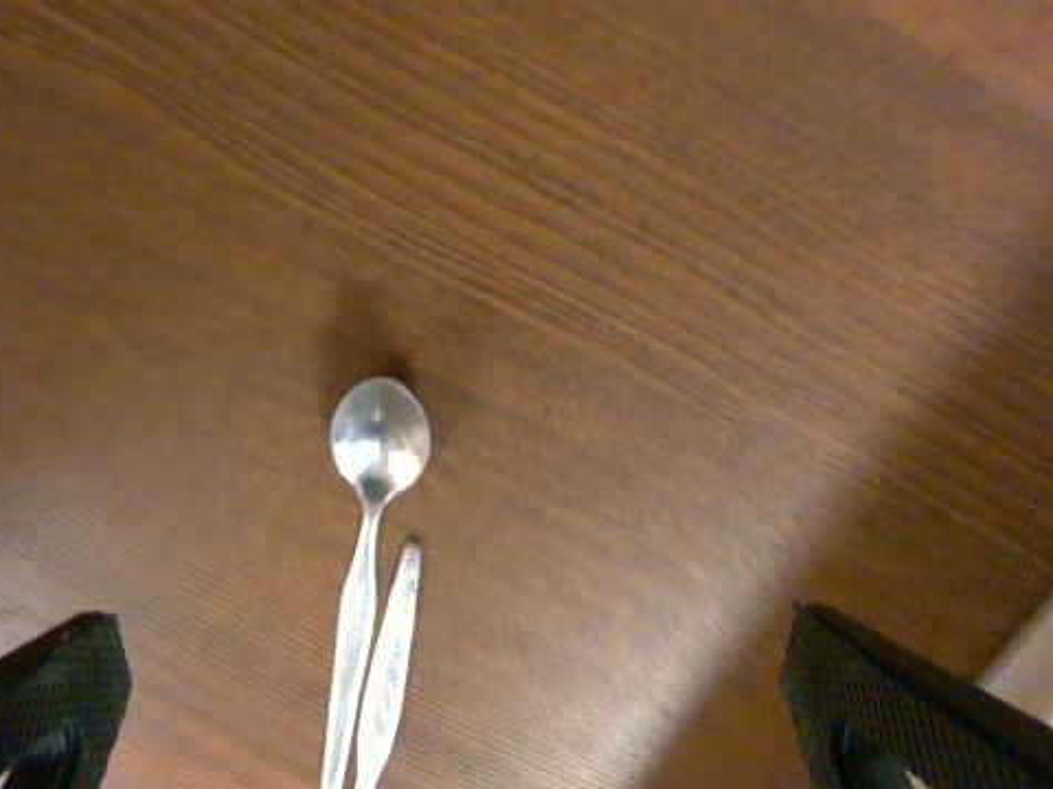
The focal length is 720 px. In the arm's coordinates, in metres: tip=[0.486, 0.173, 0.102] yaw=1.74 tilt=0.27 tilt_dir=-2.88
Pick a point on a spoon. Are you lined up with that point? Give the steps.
Spoon: pixel (378, 419)
Going straight down, the gripper lands at: (468, 442)
Error right in the picture ≈ -0.025 m
Error up in the picture ≈ 0.008 m
Picture right, in the arm's axes = (cos(yaw), sin(yaw)) = (cos(1.74), sin(1.74)) = (-0.168, 0.986)
Picture up, in the arm's axes = (-sin(yaw), cos(yaw)) = (-0.986, -0.168)
Move = error right × picture right + error up × picture up = -0.025 × (-0.168, 0.986) + 0.008 × (-0.986, -0.168) = (-0.004, -0.026) m
Target = tip + move = (0.486, 0.173) + (-0.004, -0.026) = (0.482, 0.147) m
Distance to move = √((-0.004)² + (-0.026)²) = 0.026 m
Lined up (within 0.02 m)? 0.026 ≥ 0.02, so no
